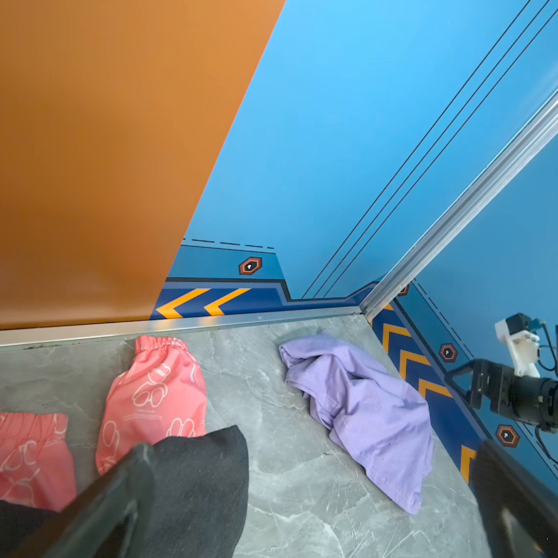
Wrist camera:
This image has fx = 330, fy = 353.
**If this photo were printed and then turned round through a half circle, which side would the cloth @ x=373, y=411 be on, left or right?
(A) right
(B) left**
B

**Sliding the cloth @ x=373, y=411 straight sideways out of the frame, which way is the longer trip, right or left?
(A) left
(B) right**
A

